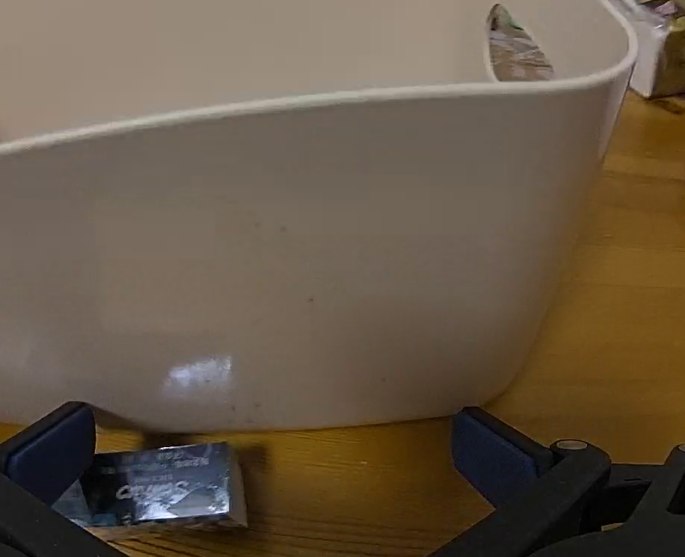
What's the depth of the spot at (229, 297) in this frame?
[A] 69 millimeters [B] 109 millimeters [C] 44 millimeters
[B] 109 millimeters
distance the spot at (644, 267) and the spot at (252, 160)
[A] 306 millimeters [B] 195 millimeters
[B] 195 millimeters
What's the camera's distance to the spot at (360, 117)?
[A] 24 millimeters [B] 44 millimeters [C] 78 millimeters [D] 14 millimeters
[C] 78 millimeters
